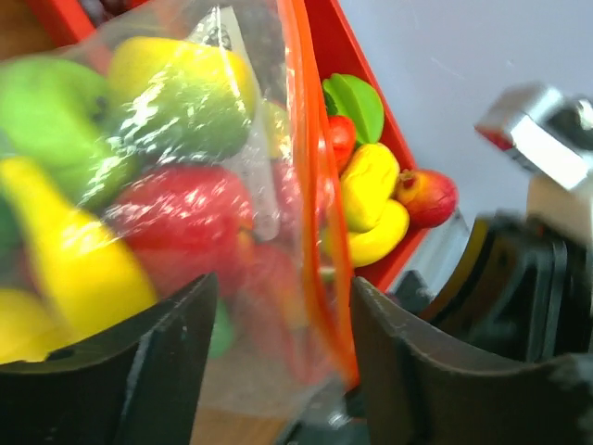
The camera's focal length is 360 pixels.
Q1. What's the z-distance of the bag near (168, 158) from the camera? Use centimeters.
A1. approximately 17 centimeters

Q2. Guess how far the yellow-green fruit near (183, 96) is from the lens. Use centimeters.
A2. approximately 16 centimeters

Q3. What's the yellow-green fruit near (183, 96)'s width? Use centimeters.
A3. approximately 6 centimeters

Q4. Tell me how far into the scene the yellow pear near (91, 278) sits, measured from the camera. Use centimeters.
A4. approximately 14 centimeters

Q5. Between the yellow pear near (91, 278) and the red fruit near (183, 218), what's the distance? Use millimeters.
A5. approximately 44 millimeters

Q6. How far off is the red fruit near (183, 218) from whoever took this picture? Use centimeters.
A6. approximately 16 centimeters

